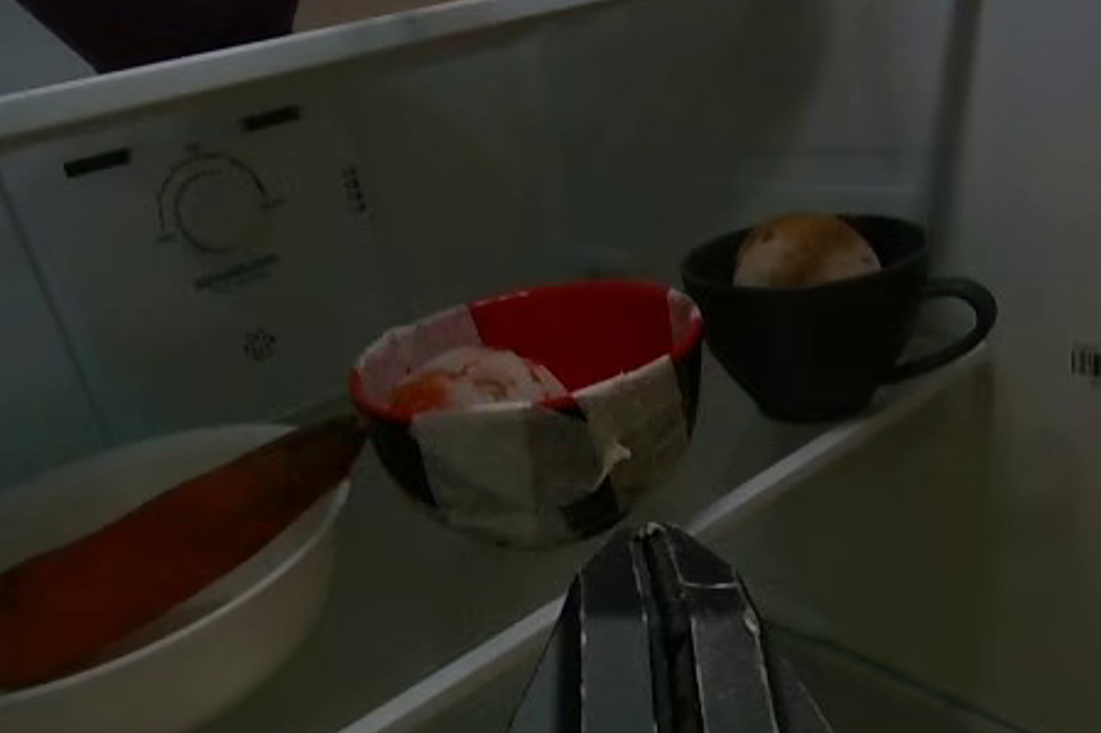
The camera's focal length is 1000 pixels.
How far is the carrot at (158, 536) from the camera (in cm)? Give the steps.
Real size ≈ 3.3 cm
Endpoints: (142, 502), (189, 597)
Size in pixels = √((189 - 142)² + (597 - 502)²) = 106 px
Depth = focal length · real size / size in pixels = 1000 · 3.3 / 106 = 31.1 cm
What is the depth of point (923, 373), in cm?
38.2
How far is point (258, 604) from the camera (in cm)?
26.7
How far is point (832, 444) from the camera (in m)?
0.383
